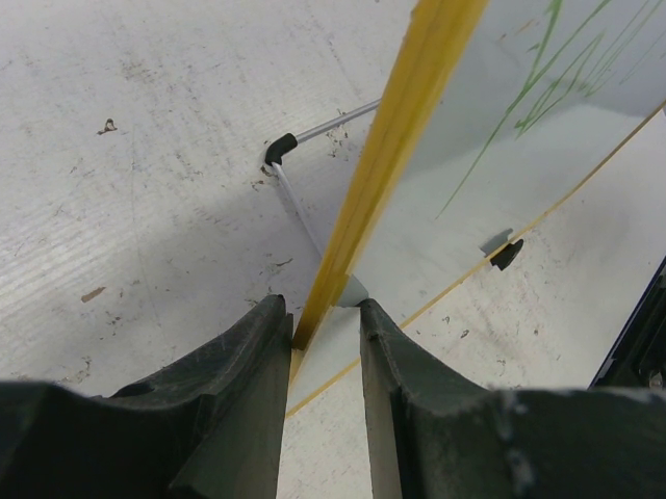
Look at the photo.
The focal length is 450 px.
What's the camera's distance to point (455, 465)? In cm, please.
3.7 cm.
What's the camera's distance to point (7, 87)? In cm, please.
22.7 cm.
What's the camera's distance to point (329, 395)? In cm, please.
30.3 cm.
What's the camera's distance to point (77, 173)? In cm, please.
23.9 cm.
